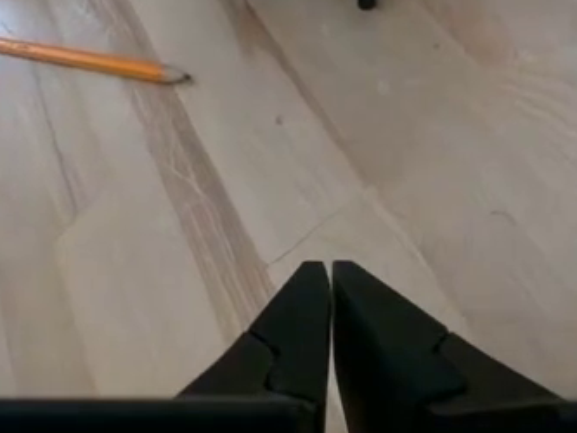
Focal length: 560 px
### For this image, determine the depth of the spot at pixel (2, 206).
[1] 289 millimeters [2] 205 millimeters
1

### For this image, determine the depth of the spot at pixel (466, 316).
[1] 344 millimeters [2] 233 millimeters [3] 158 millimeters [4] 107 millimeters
3

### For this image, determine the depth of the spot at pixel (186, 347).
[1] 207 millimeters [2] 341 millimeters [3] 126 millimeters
1

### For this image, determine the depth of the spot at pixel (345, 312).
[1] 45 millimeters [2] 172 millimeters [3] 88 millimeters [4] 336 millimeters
3

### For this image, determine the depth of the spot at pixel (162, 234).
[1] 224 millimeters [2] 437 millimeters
1

